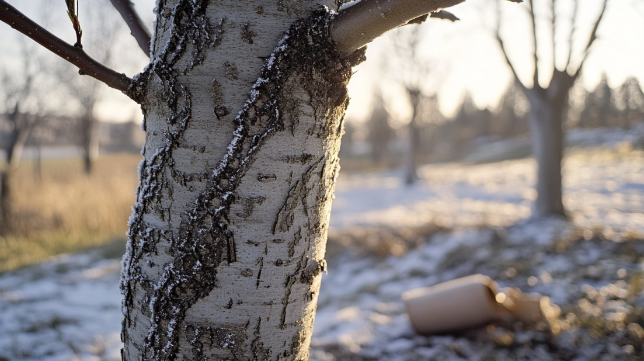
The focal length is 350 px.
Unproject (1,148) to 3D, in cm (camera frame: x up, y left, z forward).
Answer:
(92, 924, 1022)

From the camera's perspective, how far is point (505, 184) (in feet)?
40.9

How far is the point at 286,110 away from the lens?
765 millimetres

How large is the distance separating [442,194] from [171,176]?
39.1ft

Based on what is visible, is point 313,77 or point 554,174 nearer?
point 313,77

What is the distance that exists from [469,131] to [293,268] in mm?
42109

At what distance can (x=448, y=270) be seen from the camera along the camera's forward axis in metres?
4.47

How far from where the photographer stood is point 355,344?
284 centimetres

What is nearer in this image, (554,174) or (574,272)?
(574,272)

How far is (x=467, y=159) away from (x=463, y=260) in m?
25.0

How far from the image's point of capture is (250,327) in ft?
2.62

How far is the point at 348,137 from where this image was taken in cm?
4647

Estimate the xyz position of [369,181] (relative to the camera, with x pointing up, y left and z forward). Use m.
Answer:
(-0.04, -2.43, 18.02)

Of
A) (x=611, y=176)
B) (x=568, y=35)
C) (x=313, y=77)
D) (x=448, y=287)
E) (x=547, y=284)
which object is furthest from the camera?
(x=611, y=176)

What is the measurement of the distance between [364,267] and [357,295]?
1033 millimetres

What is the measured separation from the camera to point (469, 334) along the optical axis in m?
2.79

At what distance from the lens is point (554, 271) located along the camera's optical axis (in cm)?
392

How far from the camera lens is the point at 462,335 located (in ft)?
9.24

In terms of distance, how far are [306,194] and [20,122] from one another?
437 inches

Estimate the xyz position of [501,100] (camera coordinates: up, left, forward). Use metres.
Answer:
(9.38, -21.16, 41.72)

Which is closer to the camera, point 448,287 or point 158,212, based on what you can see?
point 158,212

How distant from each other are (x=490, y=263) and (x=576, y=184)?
8.61 meters

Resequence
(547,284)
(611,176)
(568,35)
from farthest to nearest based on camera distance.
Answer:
(611,176), (568,35), (547,284)
